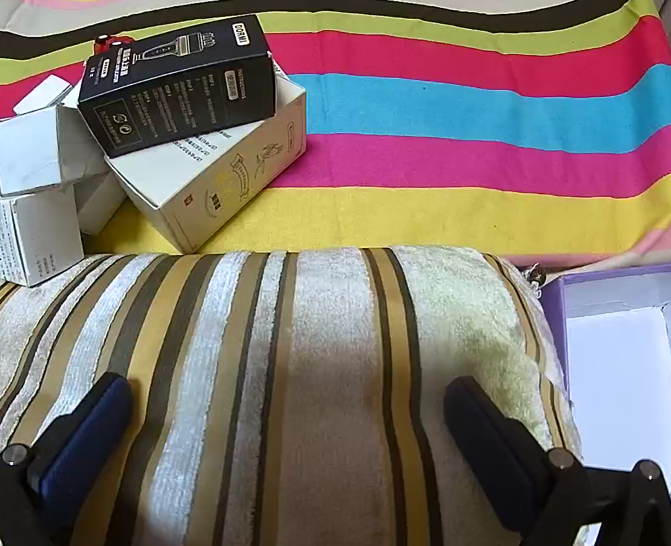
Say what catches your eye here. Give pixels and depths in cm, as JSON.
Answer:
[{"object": "black box", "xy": [180, 83], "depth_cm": 12.2}, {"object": "cream box", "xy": [216, 177], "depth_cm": 15.5}]

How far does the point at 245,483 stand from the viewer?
77 mm

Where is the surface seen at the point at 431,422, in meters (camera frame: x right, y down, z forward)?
(0.028, 0.042, 0.097)

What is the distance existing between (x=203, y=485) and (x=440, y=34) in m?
0.374

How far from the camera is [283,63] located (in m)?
0.249

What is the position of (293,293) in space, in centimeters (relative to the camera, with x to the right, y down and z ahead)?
(-1.4, 0.7, 12.6)

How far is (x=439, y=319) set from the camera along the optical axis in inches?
4.88

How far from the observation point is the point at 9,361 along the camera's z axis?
9.0 centimetres

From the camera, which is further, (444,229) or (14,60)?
(14,60)

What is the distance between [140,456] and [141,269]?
8.4cm

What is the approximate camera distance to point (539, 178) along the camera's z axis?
0.227m

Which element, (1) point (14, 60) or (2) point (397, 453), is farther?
(1) point (14, 60)

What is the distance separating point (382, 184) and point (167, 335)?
14.7cm

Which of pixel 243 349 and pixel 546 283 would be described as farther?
pixel 546 283

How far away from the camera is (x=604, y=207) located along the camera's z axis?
0.223m

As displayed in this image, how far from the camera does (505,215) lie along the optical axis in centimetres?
21.0

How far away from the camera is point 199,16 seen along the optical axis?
278mm
